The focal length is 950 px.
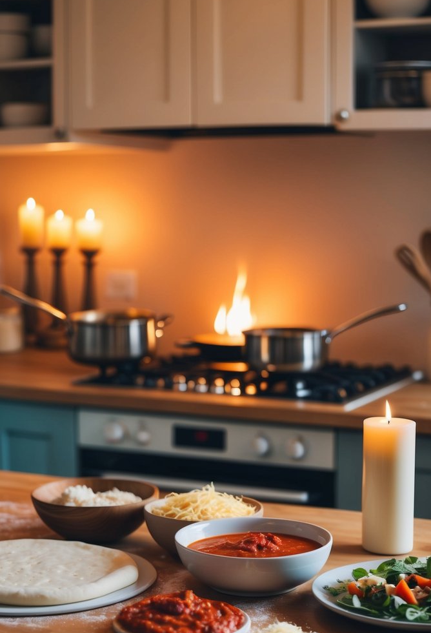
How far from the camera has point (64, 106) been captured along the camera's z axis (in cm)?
303

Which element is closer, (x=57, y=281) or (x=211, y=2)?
(x=211, y=2)

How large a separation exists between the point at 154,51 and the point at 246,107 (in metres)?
0.36

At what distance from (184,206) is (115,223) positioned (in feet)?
0.94

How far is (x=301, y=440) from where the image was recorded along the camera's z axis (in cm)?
245

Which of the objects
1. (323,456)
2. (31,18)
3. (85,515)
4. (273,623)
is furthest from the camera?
(31,18)

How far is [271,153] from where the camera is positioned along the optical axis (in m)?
3.16

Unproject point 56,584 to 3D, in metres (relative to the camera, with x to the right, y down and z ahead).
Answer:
(-0.20, 0.34, 1.20)

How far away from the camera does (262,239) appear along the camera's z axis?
3.19 metres

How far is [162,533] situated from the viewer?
4.35 ft

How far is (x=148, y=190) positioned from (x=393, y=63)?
1.08 metres

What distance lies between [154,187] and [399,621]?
2456mm

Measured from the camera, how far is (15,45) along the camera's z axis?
3203mm

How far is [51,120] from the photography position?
3260 millimetres

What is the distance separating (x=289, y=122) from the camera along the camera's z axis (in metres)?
2.70

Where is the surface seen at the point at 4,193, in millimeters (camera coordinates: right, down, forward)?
(-812, -473, 3668)

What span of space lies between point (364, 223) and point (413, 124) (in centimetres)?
51

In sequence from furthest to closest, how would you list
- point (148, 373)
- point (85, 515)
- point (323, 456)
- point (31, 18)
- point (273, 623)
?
point (31, 18) → point (148, 373) → point (323, 456) → point (85, 515) → point (273, 623)

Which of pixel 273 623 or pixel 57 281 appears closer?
pixel 273 623

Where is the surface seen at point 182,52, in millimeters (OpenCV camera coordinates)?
(-96, -779, 2830)

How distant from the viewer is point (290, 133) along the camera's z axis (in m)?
3.04

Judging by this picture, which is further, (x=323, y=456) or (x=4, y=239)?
(x=4, y=239)

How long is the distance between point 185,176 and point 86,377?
0.84 m
